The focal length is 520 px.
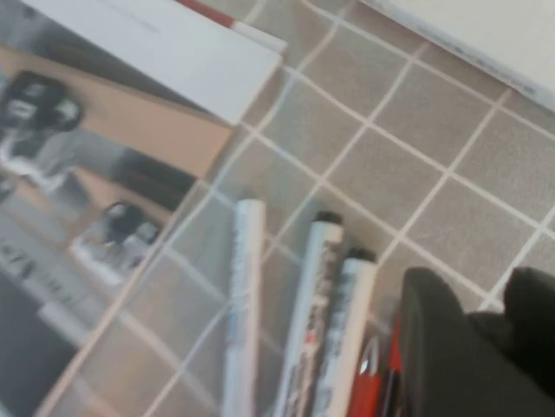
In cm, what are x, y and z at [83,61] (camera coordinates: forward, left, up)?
(32.2, 11.4, 9.3)

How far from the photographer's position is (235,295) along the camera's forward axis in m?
0.251

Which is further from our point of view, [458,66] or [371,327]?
[458,66]

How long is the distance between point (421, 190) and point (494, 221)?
0.036m

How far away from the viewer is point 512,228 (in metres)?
0.241

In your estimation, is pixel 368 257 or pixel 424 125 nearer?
pixel 368 257

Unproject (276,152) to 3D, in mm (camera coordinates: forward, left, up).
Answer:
(278, -3, 33)

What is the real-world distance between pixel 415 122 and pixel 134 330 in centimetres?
17.7

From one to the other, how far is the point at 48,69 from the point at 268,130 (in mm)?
149

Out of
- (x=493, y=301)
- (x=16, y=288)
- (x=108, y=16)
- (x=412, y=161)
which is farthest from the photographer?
(x=108, y=16)

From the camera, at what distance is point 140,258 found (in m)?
0.276

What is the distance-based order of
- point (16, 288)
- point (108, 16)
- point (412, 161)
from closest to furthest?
point (412, 161), point (16, 288), point (108, 16)

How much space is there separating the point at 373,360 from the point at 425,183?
88 millimetres

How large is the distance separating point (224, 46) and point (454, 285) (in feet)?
0.769

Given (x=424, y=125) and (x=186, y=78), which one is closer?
(x=424, y=125)

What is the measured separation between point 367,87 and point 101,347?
193 mm

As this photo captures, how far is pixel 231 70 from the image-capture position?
29.6 centimetres

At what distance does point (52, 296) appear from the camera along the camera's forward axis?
0.925 feet

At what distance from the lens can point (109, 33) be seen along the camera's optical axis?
12.72 inches

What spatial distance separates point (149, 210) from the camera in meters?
0.283

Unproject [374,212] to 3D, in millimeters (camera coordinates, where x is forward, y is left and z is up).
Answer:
(259, -51, 1)

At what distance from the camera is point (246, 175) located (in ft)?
0.912

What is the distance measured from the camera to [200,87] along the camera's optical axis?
0.297 m
